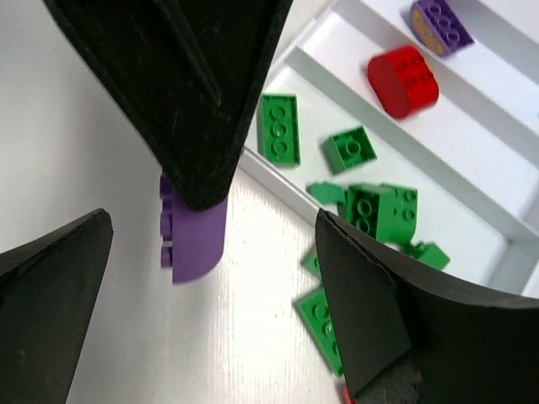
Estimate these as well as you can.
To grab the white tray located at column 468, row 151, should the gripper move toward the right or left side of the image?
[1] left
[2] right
2
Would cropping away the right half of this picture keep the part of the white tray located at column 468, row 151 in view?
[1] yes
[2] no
2
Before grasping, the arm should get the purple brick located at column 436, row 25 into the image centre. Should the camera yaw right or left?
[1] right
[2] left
1
